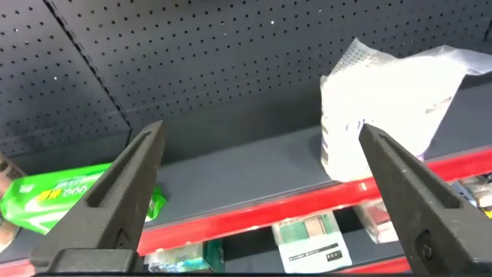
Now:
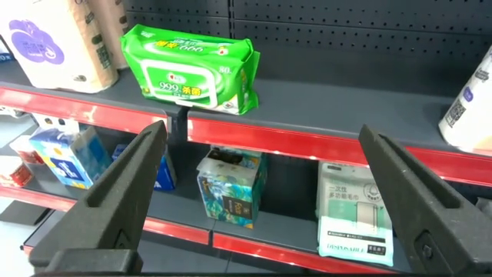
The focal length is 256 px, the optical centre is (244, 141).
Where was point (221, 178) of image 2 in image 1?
[171, 260]
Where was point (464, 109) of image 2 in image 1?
[327, 150]
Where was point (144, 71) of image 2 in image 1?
[38, 226]
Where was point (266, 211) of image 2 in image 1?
[232, 260]
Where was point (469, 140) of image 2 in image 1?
[341, 171]
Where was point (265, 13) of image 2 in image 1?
[150, 96]
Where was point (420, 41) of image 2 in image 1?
[291, 73]
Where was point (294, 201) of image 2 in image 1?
[254, 237]
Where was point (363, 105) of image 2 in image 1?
[257, 161]
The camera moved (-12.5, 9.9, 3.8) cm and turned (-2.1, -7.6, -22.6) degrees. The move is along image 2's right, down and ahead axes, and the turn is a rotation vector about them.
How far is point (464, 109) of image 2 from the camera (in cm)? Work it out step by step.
Same point in image 1: (327, 150)
Lens distortion: small
With the camera's turn undone = (327, 150) rotated by (2.1, 7.6, 22.6) degrees = (357, 181)
Shift in x = 357 - 464 = -107 px
Pixels from centre = 357 - 244 = 113 px
Depth = (focal length * move right - pixels from centre * move ahead) / shift = (256 * (-12.5) - 113 * 3.8) / (-107) = (-3200 - 429.4) / (-107) = -3629.4 / (-107) = 33.9 cm
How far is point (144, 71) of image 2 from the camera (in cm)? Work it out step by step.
Same point in image 1: (38, 226)
Lens distortion: small
With the camera's turn undone = (38, 226) rotated by (2.1, 7.6, 22.6) degrees = (76, 138)
Shift in x = 76 - 144 = -68 px
Pixels from centre = 76 - 244 = -168 px
Depth = (focal length * move right - pixels from centre * move ahead) / shift = (256 * (-12.5) - (-168) * 3.8) / (-68) = (-3200 - (-638.4)) / (-68) = -2561.6 / (-68) = 37.7 cm
